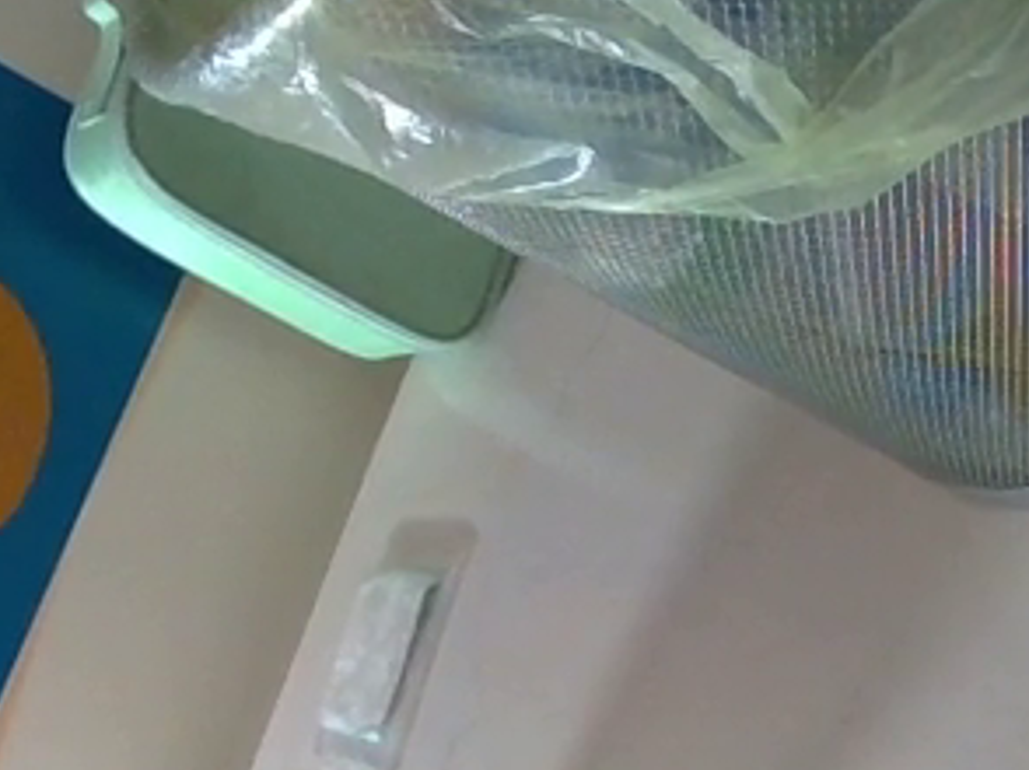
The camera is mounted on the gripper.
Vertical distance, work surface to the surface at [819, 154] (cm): 18.5
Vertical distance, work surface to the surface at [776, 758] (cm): 0.0
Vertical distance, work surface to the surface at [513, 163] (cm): 22.9
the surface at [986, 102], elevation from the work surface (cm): 16.5
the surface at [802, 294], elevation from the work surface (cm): 14.3
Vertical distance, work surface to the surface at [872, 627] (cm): 0.0
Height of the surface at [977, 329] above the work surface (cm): 9.9
